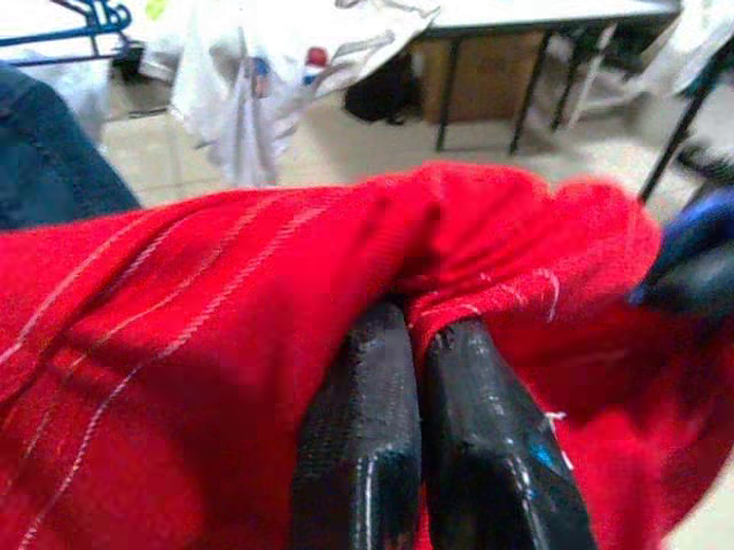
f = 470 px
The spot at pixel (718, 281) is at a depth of 13.8 cm.
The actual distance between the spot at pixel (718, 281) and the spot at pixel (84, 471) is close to 16.9 cm.
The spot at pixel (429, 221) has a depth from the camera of 8.1 cm.
